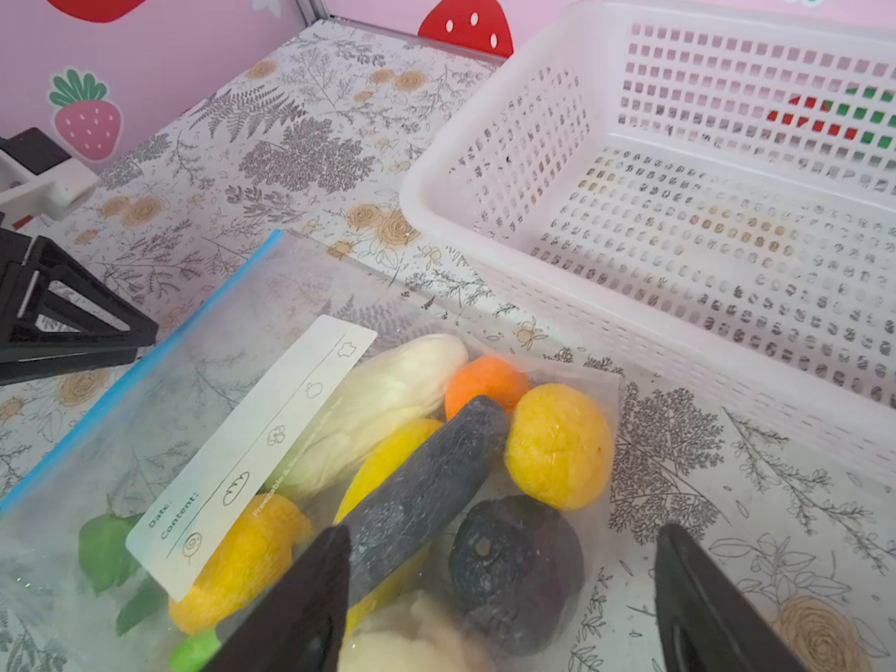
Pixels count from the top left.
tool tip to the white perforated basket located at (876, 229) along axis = 26.3 centimeters
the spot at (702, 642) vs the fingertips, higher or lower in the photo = lower
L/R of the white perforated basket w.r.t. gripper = right
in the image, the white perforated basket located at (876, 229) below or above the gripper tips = above
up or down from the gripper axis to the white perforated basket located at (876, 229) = down
